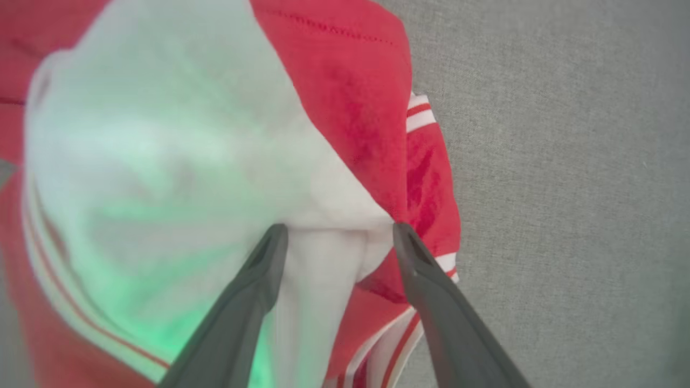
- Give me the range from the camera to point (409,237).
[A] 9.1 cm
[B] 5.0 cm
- [A] 9.1 cm
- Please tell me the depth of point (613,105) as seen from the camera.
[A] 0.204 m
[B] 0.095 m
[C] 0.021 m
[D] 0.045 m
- [A] 0.204 m
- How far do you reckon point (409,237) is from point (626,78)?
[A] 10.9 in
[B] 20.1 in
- [A] 10.9 in
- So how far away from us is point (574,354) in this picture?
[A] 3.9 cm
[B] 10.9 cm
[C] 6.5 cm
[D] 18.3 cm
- [D] 18.3 cm
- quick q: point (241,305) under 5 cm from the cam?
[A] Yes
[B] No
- [B] No
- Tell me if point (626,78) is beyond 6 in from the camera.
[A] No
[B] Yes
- [B] Yes
